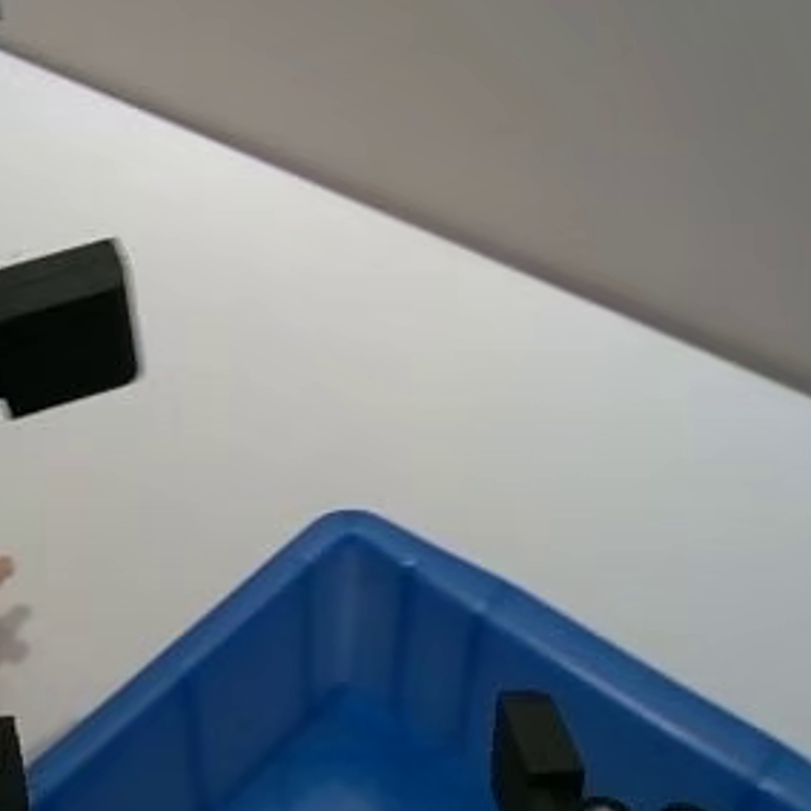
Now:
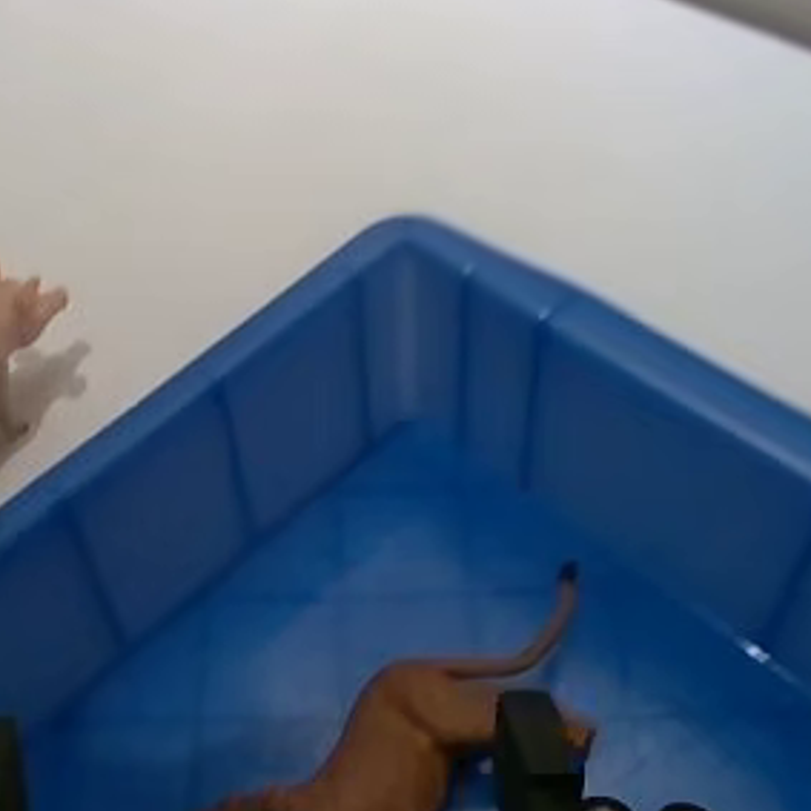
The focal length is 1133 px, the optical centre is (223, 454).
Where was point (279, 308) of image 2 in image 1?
[238, 600]
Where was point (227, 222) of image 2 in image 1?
[159, 487]
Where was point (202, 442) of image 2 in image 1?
[166, 730]
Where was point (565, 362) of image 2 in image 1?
[502, 653]
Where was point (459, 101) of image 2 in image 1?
[369, 376]
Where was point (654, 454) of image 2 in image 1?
[585, 739]
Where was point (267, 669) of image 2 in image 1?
out of view
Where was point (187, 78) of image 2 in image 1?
hidden
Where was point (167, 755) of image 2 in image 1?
out of view
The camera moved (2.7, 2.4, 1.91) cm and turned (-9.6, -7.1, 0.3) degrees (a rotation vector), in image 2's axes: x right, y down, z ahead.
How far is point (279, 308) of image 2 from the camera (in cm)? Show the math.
Match in image 1: (238, 600)
Lens distortion: small
Corrected for the turn = (238, 600) rotated by (9.6, 7.1, -0.3) degrees = (379, 409)
Shift in y = 409 - 308 = 101 px
Pixels from centre = 409 - 454 = -45 px
Depth = (focal length * move down - pixels from centre * move ahead) / shift = (1133 * 2.4 - (-45) * 1.91) / 101 = (2719.2 - (-85.95)) / 101 = 2805.15 / 101 = 27.8 cm
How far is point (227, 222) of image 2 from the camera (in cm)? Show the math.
Match in image 1: (159, 487)
Lens distortion: small
Corrected for the turn = (159, 487) rotated by (9.6, 7.1, -0.3) degrees = (300, 296)
Shift in y = 296 - 222 = 74 px
Pixels from centre = 296 - 454 = -158 px
Depth = (focal length * move down - pixels from centre * move ahead) / shift = (1133 * 2.4 - (-158) * 1.91) / 74 = (2719.2 - (-301.78)) / 74 = 3020.98 / 74 = 40.8 cm
